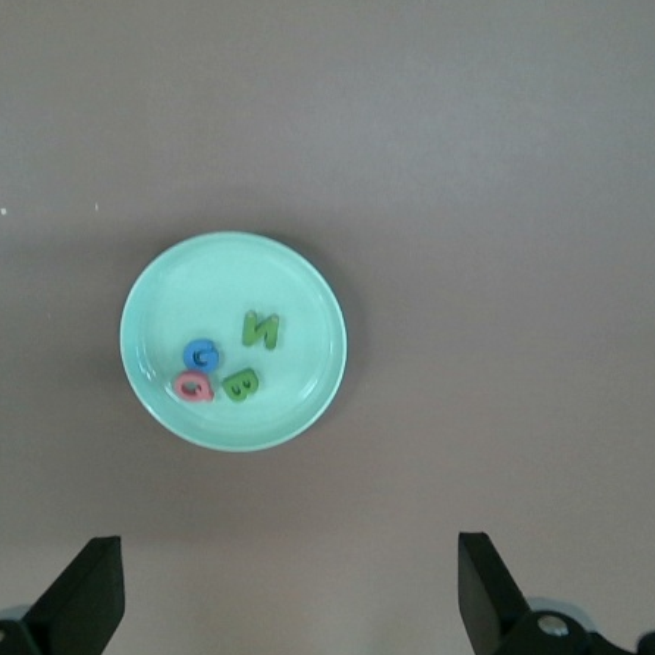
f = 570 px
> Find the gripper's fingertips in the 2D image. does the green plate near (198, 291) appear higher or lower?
Higher.
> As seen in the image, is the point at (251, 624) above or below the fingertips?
Below.
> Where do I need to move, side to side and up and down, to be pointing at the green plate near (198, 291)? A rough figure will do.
100 millimetres left, 60 millimetres up.
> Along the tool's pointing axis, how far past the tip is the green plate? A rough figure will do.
350 millimetres.
